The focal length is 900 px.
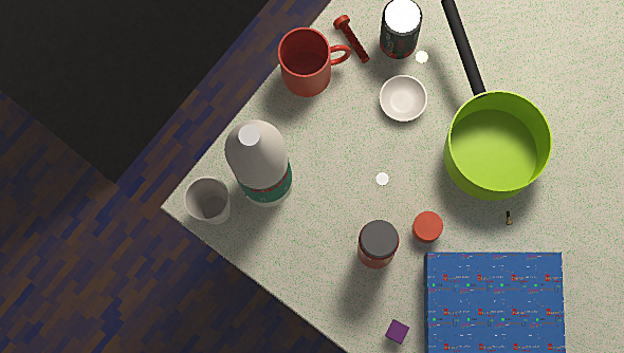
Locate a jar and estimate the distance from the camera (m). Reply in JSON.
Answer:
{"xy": [378, 243], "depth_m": 1.374}

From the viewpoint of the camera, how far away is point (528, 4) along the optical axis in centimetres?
160.4

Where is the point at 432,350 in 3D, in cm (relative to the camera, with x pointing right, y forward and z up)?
(19.0, 141.6, -27.6)

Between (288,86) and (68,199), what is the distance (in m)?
0.882

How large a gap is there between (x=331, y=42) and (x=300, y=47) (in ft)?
0.207

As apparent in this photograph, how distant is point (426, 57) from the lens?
62.47 inches

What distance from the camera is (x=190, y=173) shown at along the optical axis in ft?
5.111

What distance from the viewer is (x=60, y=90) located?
167.5 cm

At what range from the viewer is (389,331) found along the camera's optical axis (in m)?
1.460

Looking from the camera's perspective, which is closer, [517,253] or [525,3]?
[517,253]

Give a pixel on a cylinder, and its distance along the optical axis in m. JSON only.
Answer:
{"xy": [427, 227], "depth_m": 1.488}

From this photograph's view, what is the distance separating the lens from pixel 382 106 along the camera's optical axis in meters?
1.551

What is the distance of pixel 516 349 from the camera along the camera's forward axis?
141.2 cm

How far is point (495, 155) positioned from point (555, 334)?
323 millimetres

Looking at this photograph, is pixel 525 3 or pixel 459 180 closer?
pixel 459 180

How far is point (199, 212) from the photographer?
1514 millimetres

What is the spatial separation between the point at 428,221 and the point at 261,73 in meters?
0.910

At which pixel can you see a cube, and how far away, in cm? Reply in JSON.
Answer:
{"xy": [397, 331], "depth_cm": 146.0}

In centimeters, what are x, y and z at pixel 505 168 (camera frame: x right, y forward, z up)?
(33.2, 153.8, 1.4)

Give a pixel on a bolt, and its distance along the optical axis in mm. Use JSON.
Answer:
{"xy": [350, 37], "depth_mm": 1579}
